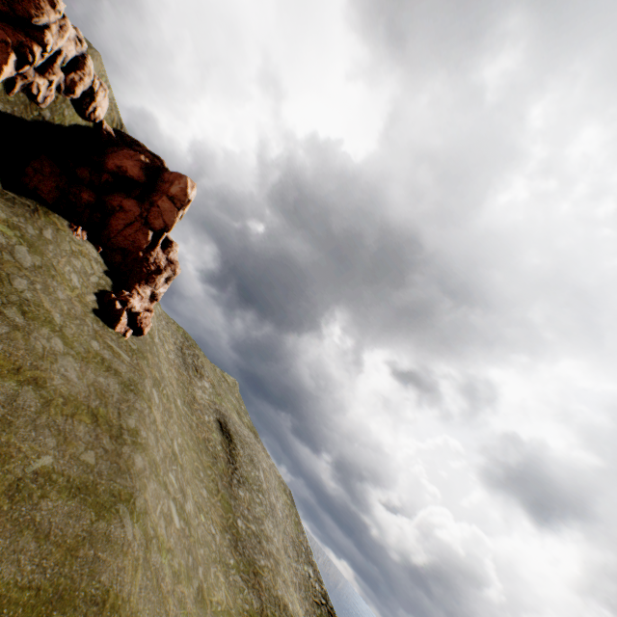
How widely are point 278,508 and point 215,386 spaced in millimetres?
19053

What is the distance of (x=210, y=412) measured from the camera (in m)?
38.7

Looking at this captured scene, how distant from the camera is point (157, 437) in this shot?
17.4 metres

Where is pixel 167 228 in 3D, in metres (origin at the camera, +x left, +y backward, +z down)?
(10.32, -22.55, -5.81)

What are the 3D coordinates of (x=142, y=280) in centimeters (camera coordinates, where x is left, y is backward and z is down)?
(1191, -2209, -204)

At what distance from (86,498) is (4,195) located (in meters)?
14.8

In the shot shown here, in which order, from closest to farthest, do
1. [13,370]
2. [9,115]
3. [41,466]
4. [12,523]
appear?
[12,523]
[41,466]
[13,370]
[9,115]

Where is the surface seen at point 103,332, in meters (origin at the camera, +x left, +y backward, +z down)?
(11.19, -16.84, 1.29)

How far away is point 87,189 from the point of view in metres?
19.6

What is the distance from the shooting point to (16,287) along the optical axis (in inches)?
501

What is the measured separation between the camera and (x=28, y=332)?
12.2m

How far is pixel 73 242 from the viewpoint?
17938 mm

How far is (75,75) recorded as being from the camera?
18.0 meters

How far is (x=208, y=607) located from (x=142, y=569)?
8.57 metres

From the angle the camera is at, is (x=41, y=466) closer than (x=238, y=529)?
Yes

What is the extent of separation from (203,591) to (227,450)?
18206 millimetres

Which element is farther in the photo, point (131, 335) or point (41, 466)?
point (131, 335)

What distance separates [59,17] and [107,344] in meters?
16.8

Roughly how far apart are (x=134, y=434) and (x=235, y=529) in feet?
56.9

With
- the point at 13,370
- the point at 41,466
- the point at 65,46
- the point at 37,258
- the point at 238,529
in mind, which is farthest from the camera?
the point at 238,529

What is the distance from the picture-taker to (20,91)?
16188mm

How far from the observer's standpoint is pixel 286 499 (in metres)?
50.4

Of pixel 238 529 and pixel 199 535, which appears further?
pixel 238 529
